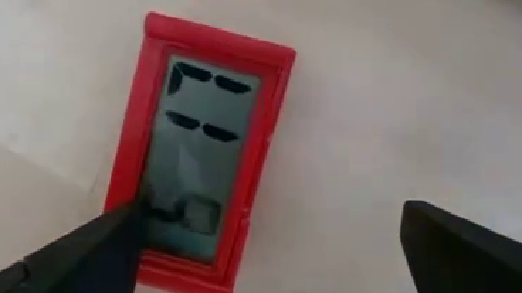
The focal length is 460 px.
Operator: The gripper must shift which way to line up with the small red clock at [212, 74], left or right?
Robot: Left.
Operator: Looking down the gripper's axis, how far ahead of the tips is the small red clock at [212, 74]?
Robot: 6mm.
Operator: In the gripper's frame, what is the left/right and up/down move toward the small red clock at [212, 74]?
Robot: 15mm left, 35mm up.
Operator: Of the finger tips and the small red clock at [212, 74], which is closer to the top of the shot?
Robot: The small red clock at [212, 74].
